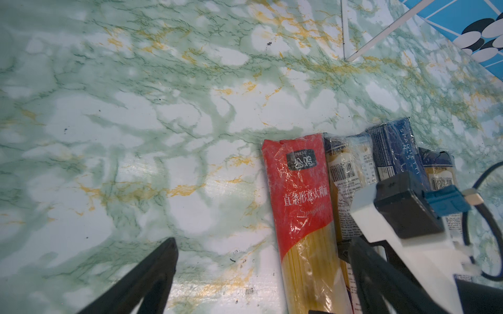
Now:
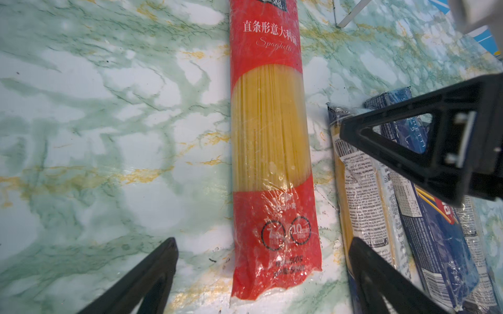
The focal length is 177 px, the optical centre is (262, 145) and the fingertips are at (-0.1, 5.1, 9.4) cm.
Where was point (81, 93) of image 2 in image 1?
[141, 124]
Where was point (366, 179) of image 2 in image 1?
[356, 202]
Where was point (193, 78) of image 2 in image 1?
[222, 111]
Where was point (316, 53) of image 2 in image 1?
[325, 86]
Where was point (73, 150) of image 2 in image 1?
[135, 169]
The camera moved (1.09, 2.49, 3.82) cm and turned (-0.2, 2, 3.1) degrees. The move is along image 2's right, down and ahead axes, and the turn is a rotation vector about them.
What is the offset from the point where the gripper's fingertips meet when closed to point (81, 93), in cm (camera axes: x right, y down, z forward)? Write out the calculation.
Same point in image 1: (141, 124)
Lens distortion: small
Without the rotation = (141, 124) rotated by (0.2, -2, -3.1) degrees = (131, 130)
Shift in x = 131 - 81 = 50 px
Pixels from centre = 131 - 262 = -131 px
Depth = (focal length · move right - pixels from centre · move ahead) / shift = (177 · 1.09 - (-131) · 3.82) / 50 = (192.93 - (-500.42)) / 50 = 693.35 / 50 = 13.9 cm
Right of the camera ≈ -14.4 cm
Down from the camera ≈ -3.9 cm
Offset = (right, down, depth) - fingertips = (-14.4, -3.9, 13.9) - (-0.1, 5.1, 9.4) = (-14.3, -9.0, 4.5) cm
Is that point where the fingertips would close? no
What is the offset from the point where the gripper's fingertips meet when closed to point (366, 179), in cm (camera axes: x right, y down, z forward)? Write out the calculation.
Same point in image 1: (356, 202)
Lens distortion: small, but non-square pixels can throw off triangulation
Estimated depth ≈ 19.5 cm
Right of the camera ≈ 11.5 cm
Down from the camera ≈ 3.5 cm
Offset = (right, down, depth) - fingertips = (11.5, 3.5, 19.5) - (-0.1, 5.1, 9.4) = (11.6, -1.6, 10.1) cm
Is that point where the fingertips would close? no
